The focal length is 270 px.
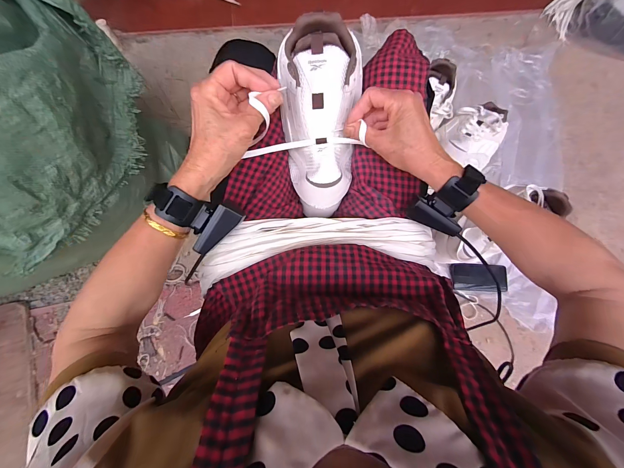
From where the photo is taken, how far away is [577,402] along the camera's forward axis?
199 mm

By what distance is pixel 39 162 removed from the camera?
41.6 centimetres

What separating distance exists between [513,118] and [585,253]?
0.654 meters

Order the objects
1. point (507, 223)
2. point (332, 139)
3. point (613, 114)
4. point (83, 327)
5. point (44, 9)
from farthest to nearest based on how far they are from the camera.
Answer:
point (613, 114) > point (44, 9) > point (332, 139) > point (507, 223) > point (83, 327)

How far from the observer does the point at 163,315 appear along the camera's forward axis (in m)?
0.758

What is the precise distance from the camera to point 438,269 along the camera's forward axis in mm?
768

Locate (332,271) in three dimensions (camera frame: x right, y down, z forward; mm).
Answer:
(24, 44, 317)

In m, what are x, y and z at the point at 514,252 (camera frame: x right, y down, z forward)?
(0.230, 0.021, 0.311)

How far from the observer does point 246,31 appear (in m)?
0.846

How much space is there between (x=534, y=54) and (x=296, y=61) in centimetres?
93.0

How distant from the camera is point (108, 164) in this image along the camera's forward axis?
52.7cm

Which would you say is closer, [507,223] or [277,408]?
[277,408]

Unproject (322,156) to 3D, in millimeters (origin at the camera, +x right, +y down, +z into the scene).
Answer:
(15, -108, 382)

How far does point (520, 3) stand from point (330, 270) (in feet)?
3.950

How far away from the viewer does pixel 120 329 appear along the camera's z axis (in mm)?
287

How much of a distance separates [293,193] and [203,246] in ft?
0.548

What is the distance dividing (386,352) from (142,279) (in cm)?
25.6

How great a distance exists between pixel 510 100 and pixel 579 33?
35.7 centimetres

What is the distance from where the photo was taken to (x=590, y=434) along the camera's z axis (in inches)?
6.38

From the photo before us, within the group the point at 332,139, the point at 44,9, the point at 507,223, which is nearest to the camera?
the point at 507,223

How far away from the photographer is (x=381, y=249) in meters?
0.373

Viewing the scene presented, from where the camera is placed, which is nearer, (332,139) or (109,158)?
(332,139)

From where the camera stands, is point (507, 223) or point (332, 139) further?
point (332, 139)
